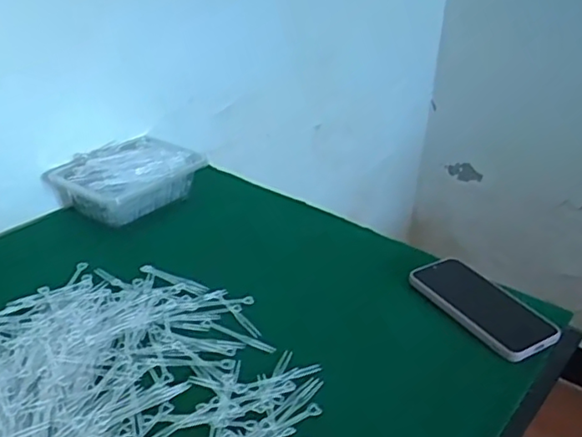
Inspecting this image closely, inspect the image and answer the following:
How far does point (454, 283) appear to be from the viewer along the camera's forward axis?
66.8cm

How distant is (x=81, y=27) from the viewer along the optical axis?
1.089 meters

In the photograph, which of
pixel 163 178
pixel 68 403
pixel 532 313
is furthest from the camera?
pixel 163 178

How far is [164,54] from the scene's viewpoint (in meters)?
1.115

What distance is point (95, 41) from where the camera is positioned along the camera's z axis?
109.4 cm

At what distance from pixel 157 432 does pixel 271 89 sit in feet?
2.750

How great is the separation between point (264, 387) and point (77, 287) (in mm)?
249

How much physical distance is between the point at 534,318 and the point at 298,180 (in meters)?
0.818

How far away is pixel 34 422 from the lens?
19.76 inches

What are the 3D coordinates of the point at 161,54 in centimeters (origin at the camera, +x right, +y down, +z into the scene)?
(-23.2, -29.4, 111.4)

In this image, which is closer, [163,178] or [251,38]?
[163,178]

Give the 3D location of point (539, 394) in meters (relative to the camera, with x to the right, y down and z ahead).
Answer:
(0.229, 0.162, 0.565)

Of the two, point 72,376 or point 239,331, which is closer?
point 72,376

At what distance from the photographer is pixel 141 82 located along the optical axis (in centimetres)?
112.2

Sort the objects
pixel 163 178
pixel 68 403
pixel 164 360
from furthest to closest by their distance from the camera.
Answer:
1. pixel 163 178
2. pixel 164 360
3. pixel 68 403

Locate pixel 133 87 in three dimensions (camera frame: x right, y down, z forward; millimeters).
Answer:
(-285, -237, 1122)

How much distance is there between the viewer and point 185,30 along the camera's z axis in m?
1.111

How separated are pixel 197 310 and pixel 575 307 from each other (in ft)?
3.673

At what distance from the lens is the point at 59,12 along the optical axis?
1082mm

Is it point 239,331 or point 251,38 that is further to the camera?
point 251,38

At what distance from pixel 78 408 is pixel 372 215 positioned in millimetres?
1134

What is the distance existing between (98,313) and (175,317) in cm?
7.7

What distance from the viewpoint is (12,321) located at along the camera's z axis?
611 millimetres
